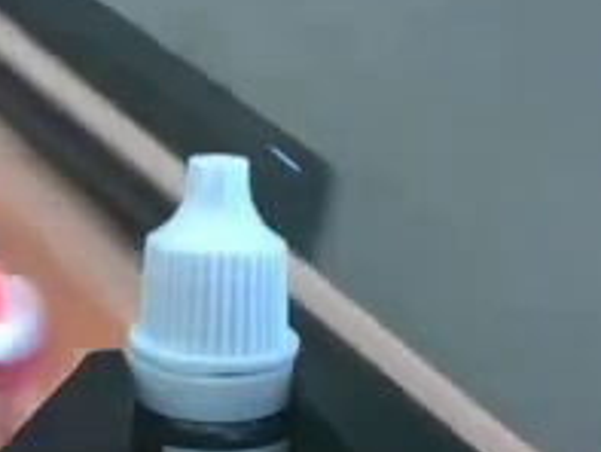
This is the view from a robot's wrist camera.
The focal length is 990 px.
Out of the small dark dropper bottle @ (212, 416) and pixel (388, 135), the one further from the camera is pixel (388, 135).
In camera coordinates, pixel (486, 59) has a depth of 1.71 m.
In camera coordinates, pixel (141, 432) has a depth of 0.09 m.
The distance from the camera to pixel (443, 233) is 1.50 m.
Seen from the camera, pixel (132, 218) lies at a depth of 0.43 m.
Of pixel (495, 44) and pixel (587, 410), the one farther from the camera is pixel (495, 44).
